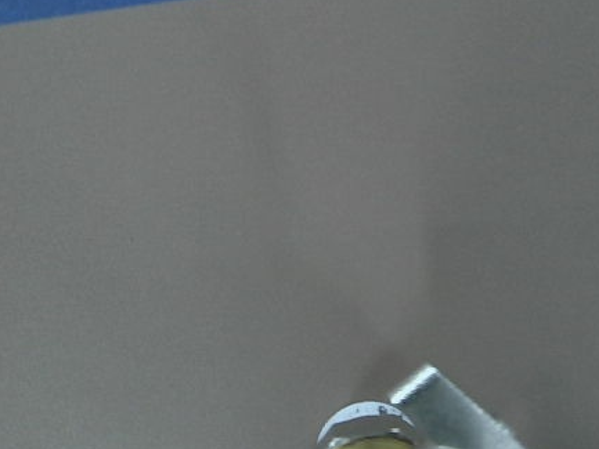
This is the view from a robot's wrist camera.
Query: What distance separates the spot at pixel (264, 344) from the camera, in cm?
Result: about 20.7 centimetres
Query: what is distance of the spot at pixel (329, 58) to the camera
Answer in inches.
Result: about 7.7 inches
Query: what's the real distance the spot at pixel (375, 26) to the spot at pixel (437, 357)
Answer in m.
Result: about 0.106 metres
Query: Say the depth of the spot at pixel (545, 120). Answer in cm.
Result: about 19.4 centimetres
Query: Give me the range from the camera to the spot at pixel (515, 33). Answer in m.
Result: about 0.192 metres
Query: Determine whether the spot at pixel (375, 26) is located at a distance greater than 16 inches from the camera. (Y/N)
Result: N
